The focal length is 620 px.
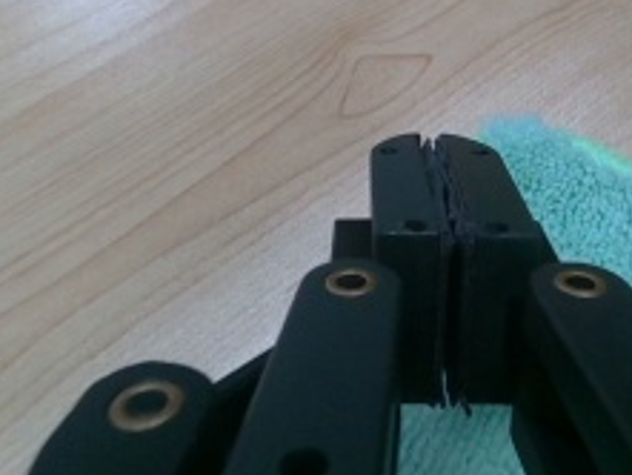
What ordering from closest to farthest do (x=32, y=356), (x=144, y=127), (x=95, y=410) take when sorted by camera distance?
(x=95, y=410)
(x=32, y=356)
(x=144, y=127)

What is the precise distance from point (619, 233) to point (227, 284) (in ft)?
0.294

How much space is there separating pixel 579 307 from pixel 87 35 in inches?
5.77

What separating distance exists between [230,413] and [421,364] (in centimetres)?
3.1

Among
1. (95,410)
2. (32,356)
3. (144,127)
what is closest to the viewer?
(95,410)

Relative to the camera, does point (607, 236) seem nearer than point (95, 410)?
No

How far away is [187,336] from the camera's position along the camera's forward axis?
5.27 inches

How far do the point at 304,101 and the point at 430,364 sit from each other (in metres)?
0.089

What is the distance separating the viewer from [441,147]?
128mm

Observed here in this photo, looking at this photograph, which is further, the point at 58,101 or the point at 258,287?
the point at 58,101

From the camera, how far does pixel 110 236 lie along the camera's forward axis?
0.144 metres

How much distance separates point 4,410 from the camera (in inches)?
5.10

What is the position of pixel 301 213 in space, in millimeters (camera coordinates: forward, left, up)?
(144, 3, 6)

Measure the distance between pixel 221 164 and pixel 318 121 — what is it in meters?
0.026

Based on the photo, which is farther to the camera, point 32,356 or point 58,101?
point 58,101

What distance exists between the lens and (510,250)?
0.277 ft

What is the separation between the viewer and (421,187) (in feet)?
0.330

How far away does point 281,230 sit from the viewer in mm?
143

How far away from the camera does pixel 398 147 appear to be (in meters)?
0.127

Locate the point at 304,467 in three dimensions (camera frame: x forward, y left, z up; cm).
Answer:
(5.6, 0.1, -2.0)

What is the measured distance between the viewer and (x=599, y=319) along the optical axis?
0.228 ft

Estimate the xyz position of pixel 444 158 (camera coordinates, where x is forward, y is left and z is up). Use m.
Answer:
(0.120, -0.025, 0.016)

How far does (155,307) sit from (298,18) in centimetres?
8.6
